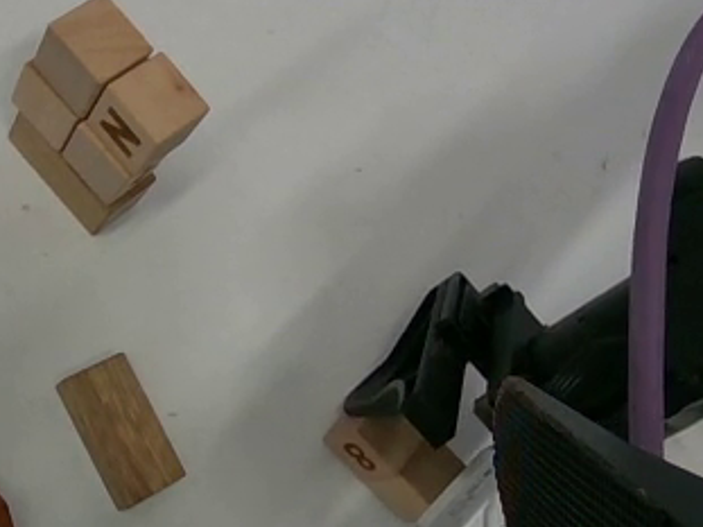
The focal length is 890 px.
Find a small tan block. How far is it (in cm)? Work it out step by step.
Location: (93, 41)
Opposite edges: (49, 85), (124, 16)
Size in the image = sqrt((124 - 49)^2 + (85 - 16)^2) = 102 px
Actual size: about 4.0 cm
Distance = focal length * actual size / size in the image = 890 * 4.0 / 102 = 34.9 cm
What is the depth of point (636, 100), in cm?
61.8
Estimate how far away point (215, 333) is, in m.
0.417
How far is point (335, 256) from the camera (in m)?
0.461
